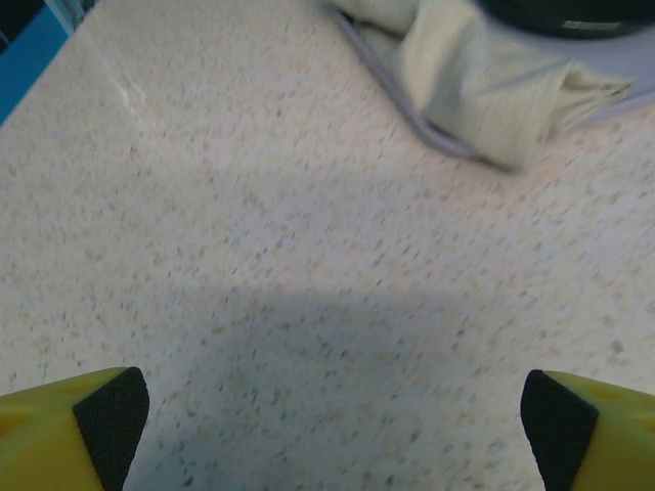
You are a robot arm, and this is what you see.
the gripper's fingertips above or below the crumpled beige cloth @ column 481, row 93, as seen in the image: below
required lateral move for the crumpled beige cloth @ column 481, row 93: right
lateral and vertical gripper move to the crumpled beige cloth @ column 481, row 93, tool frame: 7.6cm right; 4.9cm up
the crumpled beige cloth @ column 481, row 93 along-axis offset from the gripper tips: 15.4cm
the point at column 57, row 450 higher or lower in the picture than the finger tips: lower
